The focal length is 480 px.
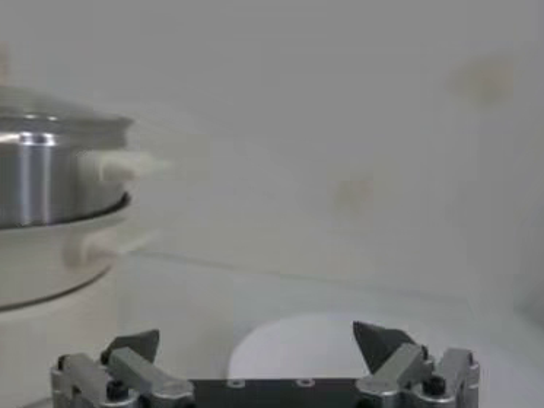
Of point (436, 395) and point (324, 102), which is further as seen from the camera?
point (324, 102)

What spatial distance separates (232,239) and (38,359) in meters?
0.384

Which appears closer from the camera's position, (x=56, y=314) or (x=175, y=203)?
(x=56, y=314)

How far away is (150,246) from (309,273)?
241 mm

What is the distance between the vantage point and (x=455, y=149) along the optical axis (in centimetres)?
67.8

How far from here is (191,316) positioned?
54.8 centimetres

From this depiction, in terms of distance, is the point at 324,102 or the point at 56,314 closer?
the point at 56,314

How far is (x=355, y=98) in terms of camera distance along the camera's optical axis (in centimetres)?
67.1

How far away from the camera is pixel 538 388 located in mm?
510

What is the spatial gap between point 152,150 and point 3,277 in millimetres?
407

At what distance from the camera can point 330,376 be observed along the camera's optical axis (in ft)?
1.576

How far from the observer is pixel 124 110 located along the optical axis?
0.689 meters

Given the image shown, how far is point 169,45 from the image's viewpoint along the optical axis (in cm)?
67.9

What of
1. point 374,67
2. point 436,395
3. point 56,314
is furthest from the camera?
point 374,67

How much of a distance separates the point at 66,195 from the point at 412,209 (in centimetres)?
49.7

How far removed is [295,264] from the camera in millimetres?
705

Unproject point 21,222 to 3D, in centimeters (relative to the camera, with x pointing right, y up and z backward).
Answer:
(-16.8, -1.2, -30.7)

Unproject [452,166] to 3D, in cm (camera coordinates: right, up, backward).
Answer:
(24.9, 5.1, -68.2)

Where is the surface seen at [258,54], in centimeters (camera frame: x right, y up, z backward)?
(-2.0, 20.8, -67.3)

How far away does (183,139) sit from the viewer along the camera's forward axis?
691 mm

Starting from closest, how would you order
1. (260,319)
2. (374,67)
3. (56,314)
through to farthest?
(56,314)
(260,319)
(374,67)

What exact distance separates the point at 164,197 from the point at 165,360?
297mm
